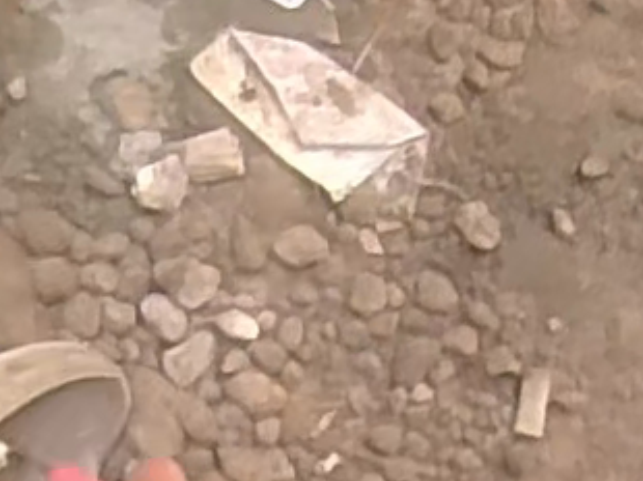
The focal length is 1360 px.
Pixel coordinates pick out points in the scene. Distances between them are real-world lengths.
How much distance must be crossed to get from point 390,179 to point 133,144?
0.106 m

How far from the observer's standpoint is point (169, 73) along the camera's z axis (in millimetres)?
563

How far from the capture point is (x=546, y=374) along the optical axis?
54.6 cm

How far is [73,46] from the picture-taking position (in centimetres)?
55.4

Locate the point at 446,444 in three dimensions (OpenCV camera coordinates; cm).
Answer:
(5.0, 8.1, 54.0)

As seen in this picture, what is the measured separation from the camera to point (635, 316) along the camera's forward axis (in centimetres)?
55.6

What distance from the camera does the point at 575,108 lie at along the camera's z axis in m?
0.574

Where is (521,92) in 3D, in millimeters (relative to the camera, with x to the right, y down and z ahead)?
(84, -62, 574)

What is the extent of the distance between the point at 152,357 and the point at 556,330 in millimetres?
162

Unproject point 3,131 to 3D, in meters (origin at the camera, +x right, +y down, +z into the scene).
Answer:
(-0.129, -0.044, 0.553)

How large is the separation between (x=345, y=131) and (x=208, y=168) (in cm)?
5.8

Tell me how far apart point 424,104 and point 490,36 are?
0.143ft

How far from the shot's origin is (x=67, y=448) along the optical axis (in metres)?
0.507

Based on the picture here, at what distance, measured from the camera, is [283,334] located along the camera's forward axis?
545mm

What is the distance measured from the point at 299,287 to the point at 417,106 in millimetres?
91

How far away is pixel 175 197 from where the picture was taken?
1.793 ft

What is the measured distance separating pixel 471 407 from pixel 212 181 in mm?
138

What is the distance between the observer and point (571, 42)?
1.911 ft
